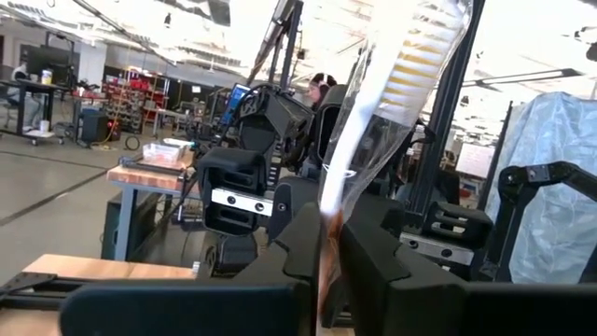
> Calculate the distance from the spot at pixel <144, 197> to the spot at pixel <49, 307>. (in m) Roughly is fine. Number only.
1.35
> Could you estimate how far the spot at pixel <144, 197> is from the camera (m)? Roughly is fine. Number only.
1.77
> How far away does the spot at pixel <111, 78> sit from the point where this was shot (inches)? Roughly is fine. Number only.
190
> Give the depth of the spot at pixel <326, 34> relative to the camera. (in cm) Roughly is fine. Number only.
459
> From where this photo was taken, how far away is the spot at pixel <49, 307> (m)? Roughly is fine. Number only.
0.52
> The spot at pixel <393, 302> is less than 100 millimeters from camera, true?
Yes
